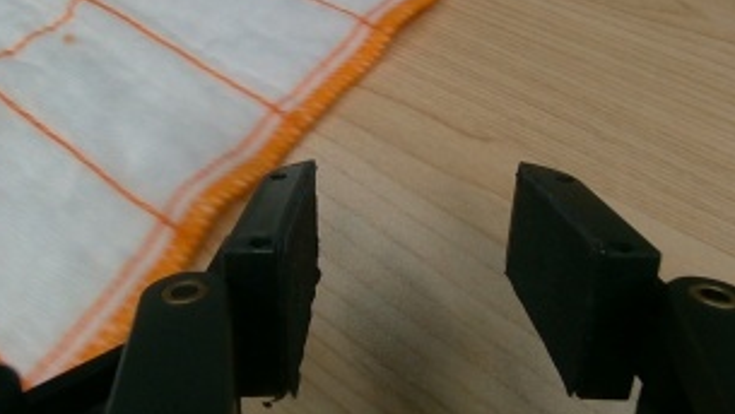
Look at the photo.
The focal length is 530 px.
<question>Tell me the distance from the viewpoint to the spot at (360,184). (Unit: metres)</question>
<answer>I'd estimate 0.142 m.</answer>
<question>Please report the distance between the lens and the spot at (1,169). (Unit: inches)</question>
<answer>It's about 5.5 in away.</answer>
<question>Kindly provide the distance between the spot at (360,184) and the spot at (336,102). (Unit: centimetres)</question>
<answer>Straight line: 3.0 cm.</answer>
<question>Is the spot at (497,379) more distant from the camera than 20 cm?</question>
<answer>Nope</answer>
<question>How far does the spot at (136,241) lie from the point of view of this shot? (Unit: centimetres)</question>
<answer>I'd estimate 13.1 cm.</answer>
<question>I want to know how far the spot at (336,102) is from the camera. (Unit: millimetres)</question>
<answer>Roughly 156 mm from the viewpoint.</answer>
